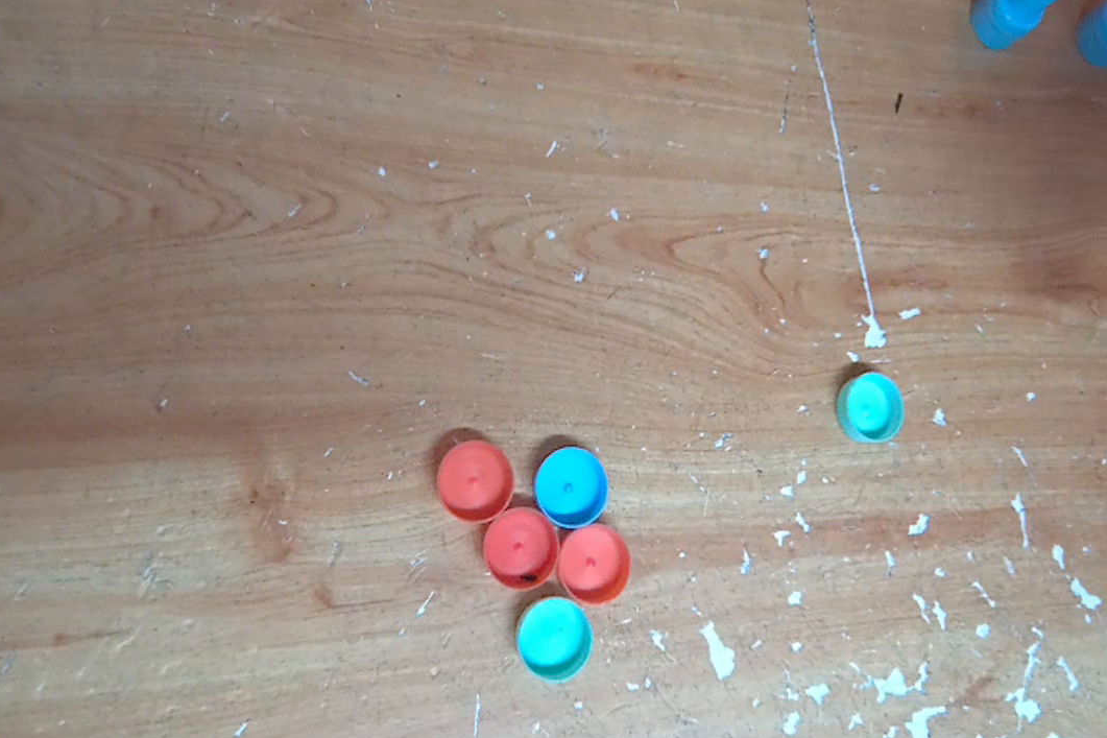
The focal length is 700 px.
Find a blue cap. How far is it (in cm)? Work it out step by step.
Location: (572, 485)
Edges: (571, 447), (571, 529)
Size in pixels = 529 - 447 = 82 px
Physical size ≈ 2.7 cm
Depth = focal length * physical size / size in pixels = 700 * 2.7 / 82 = 23.0 cm
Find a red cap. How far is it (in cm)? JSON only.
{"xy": [592, 550], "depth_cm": 25.1}
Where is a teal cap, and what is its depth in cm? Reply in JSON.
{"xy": [870, 399], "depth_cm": 28.5}
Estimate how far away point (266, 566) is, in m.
0.229
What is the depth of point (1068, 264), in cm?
32.0
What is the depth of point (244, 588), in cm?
22.6
